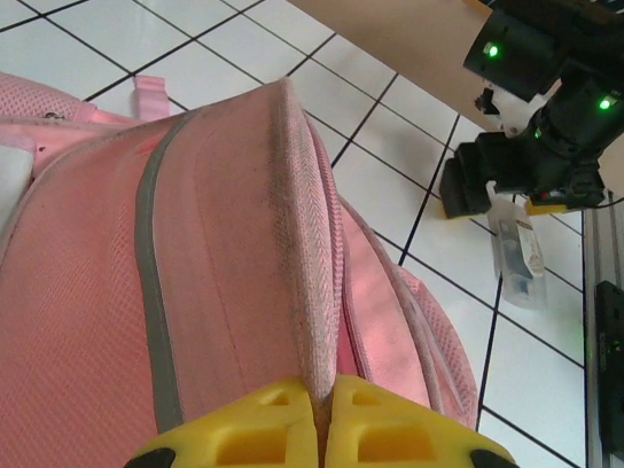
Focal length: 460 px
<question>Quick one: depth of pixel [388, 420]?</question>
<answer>7.2 centimetres</answer>
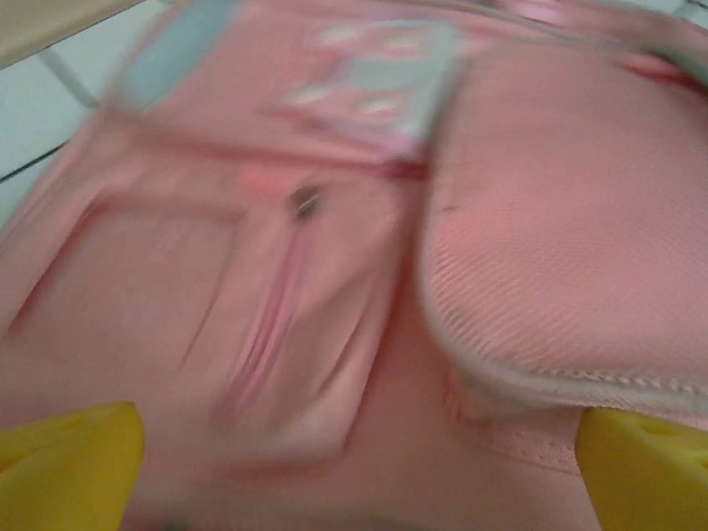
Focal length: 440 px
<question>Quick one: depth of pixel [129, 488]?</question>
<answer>8.9 centimetres</answer>
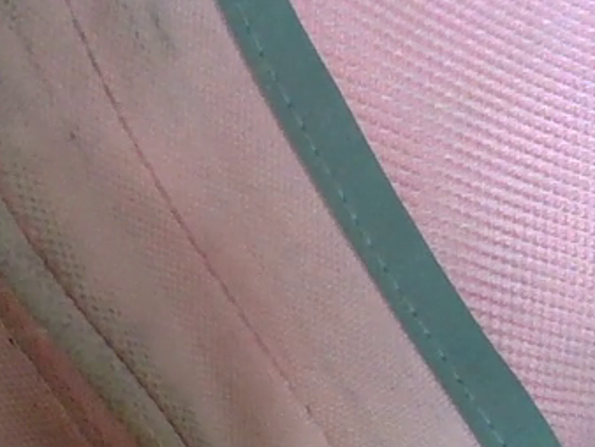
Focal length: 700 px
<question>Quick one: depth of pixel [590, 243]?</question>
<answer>12.4 centimetres</answer>
